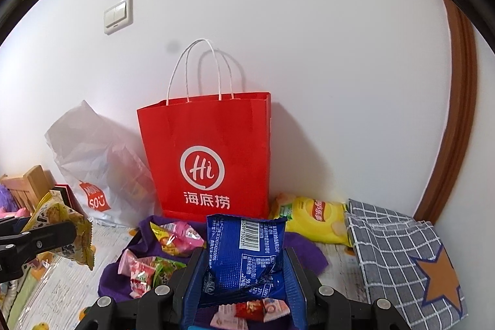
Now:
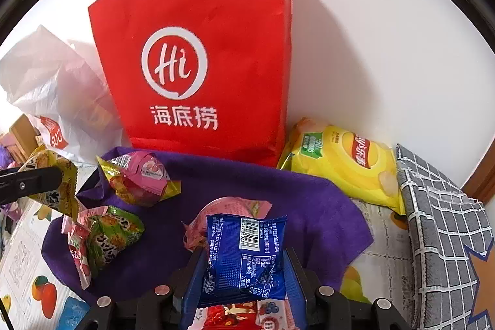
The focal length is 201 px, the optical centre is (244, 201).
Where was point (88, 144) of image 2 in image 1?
[128, 210]
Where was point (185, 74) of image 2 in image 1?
[210, 176]
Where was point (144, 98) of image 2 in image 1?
[179, 185]
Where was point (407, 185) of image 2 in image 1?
[349, 227]
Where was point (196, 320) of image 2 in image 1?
[230, 313]
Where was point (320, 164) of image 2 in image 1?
[291, 224]
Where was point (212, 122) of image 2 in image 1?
[226, 204]
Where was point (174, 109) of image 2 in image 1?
[201, 195]
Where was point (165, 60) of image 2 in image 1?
[198, 166]
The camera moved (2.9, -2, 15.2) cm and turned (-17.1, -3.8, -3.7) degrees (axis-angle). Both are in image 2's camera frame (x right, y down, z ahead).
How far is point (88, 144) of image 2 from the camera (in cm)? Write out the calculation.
Match in image 1: (128, 210)
Lens distortion: too large to triangulate
Depth ≈ 24.8 cm
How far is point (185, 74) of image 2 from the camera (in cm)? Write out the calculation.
Match in image 1: (210, 176)
Lens distortion: too large to triangulate
Depth ≈ 16.5 cm
